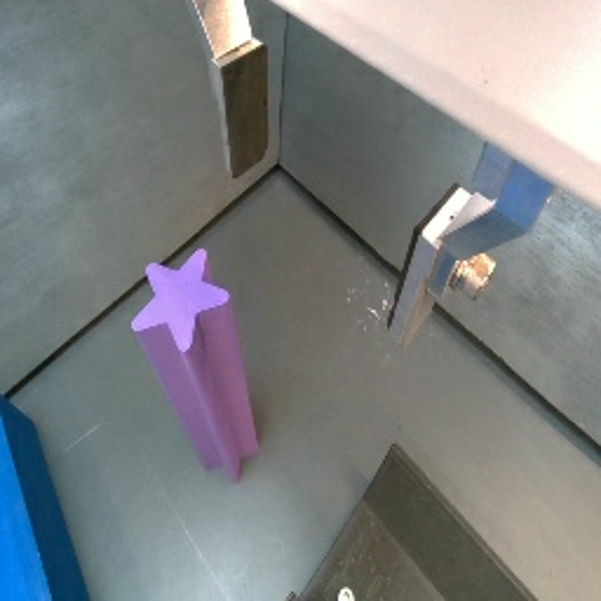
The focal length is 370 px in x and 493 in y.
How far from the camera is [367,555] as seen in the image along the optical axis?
9.76 inches

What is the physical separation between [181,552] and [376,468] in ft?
0.488

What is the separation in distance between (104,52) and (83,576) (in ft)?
1.056

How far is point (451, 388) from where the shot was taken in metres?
0.308

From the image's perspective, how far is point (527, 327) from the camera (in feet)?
0.983

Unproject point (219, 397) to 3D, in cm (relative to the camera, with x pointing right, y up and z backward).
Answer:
(-4.5, -4.3, -22.2)

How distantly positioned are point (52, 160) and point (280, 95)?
232mm

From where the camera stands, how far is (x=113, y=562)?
254 mm

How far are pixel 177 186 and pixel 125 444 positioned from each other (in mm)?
190

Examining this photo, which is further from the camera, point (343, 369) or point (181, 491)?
point (343, 369)

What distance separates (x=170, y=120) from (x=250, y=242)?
0.119m

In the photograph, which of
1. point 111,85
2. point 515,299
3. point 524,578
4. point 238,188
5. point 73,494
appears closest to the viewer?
point 524,578

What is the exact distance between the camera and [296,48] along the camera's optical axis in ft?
1.247

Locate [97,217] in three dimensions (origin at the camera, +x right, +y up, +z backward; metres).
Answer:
(-0.179, 0.059, -0.333)

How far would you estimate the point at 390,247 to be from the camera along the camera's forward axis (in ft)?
1.176

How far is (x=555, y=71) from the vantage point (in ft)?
0.201

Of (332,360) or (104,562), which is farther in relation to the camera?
(332,360)

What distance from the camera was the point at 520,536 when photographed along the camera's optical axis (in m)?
0.257

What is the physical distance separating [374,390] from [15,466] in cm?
26.0

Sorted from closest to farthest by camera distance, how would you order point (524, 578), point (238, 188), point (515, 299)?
point (524, 578) < point (515, 299) < point (238, 188)

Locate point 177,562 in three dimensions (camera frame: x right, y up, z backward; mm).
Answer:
(-81, -135, -253)

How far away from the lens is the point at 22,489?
0.756 ft

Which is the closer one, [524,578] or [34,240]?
[524,578]
